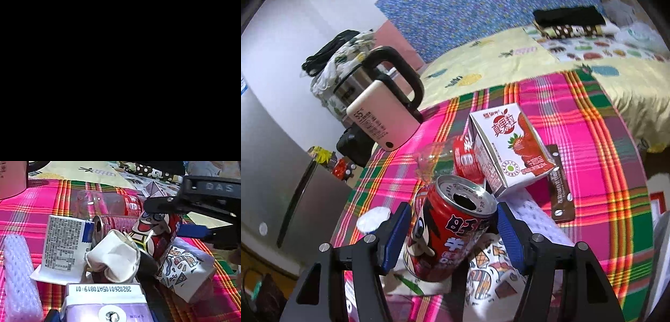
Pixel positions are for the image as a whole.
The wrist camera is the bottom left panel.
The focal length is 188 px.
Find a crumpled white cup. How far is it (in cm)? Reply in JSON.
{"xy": [116, 259], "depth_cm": 14.2}
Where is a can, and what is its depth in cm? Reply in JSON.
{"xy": [158, 234], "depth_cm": 18.0}
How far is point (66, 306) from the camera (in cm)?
10.3
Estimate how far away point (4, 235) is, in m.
0.238
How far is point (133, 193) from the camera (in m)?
0.445
